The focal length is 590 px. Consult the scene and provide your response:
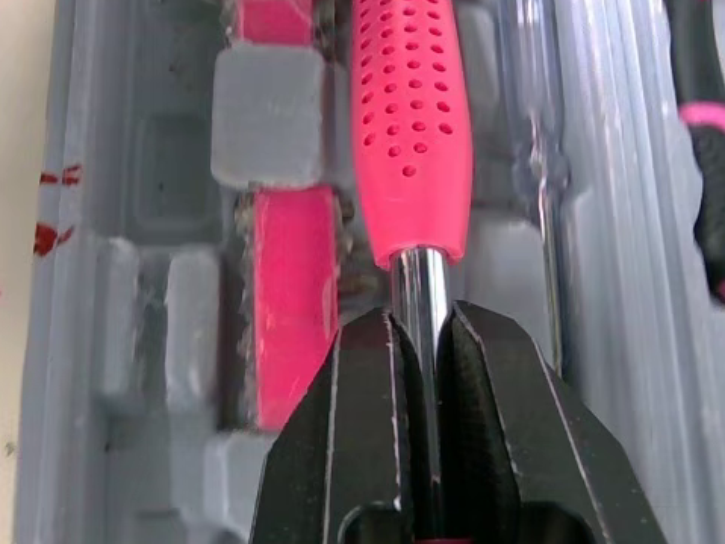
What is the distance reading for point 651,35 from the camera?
132 mm

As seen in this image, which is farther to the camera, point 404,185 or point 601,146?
point 601,146

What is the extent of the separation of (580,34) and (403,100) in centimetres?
5.6

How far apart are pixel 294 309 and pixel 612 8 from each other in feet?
0.327

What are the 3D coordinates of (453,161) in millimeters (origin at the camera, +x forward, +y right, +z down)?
(102, 15, -19)

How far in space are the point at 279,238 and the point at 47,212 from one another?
0.042 m

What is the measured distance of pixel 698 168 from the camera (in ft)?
0.422

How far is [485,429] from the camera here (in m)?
0.065

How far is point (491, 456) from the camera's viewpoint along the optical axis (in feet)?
0.205

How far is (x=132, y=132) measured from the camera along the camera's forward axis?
4.90 inches

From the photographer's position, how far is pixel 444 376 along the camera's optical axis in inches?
3.37

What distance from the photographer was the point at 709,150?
0.130m

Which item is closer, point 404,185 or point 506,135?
point 404,185

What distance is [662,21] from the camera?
0.436 feet

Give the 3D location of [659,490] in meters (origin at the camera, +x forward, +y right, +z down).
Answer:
(0.112, 0.057, 0.042)

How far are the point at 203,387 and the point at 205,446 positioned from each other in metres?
0.011
